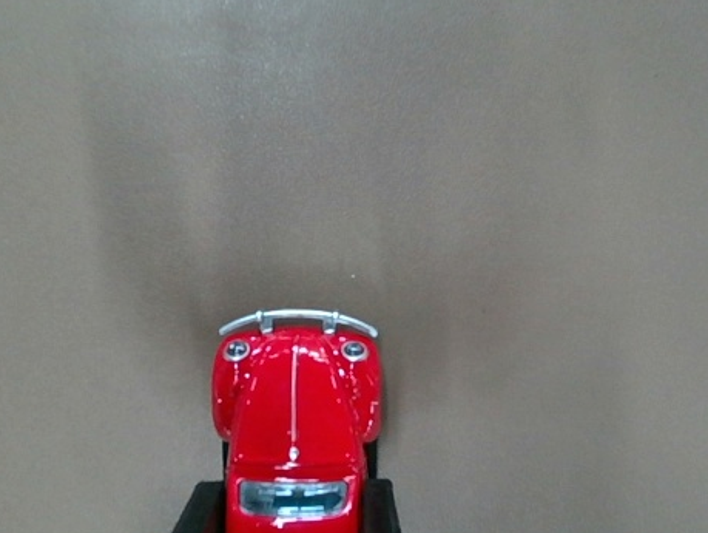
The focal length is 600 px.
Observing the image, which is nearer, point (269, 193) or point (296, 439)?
point (296, 439)

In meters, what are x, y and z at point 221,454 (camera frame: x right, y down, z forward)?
(-0.040, 0.056, 0.175)

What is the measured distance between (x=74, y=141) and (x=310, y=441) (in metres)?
0.105

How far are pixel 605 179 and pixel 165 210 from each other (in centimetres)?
12.5

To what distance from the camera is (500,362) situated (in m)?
0.177

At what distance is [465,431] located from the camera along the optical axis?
178mm

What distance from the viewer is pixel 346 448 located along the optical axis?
0.146 metres

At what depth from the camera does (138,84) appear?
16.4 cm

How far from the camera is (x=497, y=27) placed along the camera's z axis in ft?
0.550

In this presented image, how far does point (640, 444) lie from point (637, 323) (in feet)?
0.122

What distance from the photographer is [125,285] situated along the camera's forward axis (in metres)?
0.169

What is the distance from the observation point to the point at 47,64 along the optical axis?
0.162 m

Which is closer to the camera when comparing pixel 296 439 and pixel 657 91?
pixel 296 439

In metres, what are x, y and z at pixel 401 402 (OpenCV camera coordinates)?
(0.014, 0.040, 0.176)

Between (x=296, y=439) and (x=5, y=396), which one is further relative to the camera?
(x=5, y=396)

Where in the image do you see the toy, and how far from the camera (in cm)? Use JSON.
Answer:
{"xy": [293, 481], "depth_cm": 14.1}

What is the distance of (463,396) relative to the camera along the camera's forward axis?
0.177m

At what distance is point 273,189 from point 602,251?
0.315ft
